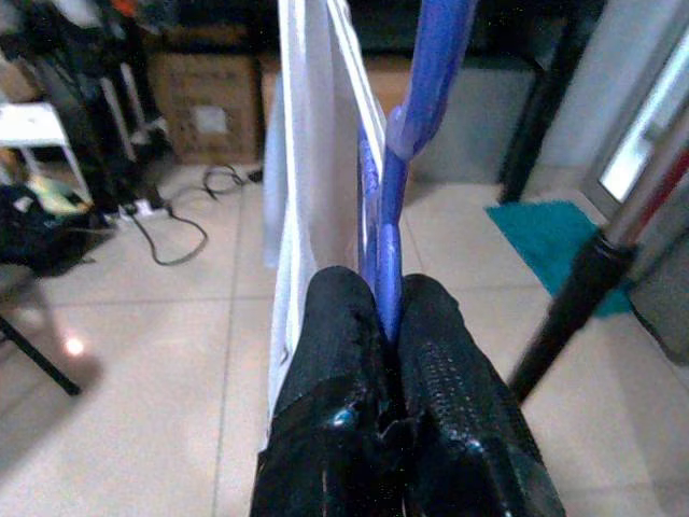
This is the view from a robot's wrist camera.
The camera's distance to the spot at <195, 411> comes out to 93 cm.
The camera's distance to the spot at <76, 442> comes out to 88 cm.
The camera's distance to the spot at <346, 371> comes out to 6 cm.
